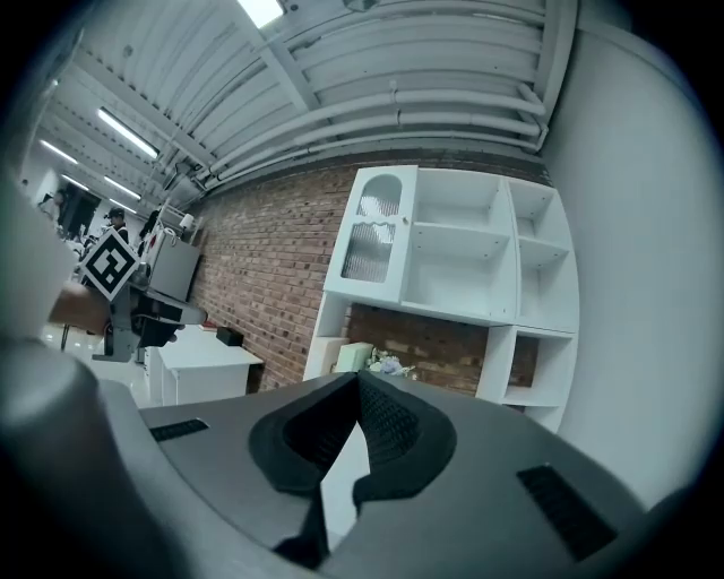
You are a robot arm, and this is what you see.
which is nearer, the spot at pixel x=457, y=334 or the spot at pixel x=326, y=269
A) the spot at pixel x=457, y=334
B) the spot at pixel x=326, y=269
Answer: A)
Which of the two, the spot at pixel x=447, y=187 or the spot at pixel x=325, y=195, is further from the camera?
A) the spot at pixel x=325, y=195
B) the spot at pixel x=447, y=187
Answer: A)
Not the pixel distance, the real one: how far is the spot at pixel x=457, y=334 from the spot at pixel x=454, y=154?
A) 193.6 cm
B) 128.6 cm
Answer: B)
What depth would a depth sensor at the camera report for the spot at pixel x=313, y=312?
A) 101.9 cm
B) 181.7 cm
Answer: A)
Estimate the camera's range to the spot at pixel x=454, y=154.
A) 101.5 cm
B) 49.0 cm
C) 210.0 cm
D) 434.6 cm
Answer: A)
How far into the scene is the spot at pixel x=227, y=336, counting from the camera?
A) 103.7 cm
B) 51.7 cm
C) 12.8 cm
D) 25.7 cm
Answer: A)
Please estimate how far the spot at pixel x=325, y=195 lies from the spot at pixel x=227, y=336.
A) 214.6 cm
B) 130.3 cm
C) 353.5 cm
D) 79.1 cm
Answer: B)
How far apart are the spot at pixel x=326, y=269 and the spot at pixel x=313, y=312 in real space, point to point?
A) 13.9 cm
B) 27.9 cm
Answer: B)
